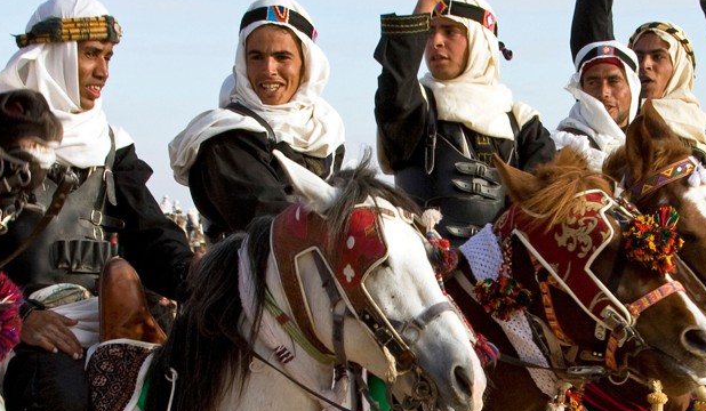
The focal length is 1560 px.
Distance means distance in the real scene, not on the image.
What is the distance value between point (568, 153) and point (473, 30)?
5.79 feet

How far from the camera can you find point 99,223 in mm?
6131

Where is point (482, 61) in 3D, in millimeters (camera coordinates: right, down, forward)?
(627, -699, 7490)

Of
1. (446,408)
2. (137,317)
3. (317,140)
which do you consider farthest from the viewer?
(317,140)

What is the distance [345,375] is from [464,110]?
2.66m

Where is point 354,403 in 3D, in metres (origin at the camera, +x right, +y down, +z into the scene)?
(0.01, 0.61, 4.85)

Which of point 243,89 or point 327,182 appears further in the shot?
point 243,89

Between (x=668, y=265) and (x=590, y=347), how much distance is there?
418mm

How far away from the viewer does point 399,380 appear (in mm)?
4601

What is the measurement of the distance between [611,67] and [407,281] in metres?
3.94

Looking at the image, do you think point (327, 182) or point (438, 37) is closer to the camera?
point (327, 182)

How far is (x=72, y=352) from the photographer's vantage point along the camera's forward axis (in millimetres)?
5297

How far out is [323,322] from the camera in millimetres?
4725

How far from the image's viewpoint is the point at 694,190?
5.85 meters

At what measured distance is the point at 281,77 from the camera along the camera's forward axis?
652 centimetres

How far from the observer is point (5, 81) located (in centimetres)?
597

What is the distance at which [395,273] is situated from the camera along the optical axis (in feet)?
15.1

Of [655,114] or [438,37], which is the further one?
[438,37]

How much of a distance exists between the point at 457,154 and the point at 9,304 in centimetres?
300

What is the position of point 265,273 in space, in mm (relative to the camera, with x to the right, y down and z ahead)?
(-274, 213, 4926)

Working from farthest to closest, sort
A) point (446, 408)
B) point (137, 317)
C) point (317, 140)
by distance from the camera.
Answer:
point (317, 140) > point (137, 317) > point (446, 408)

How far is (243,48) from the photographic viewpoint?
6.57 meters

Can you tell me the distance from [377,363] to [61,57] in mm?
2155
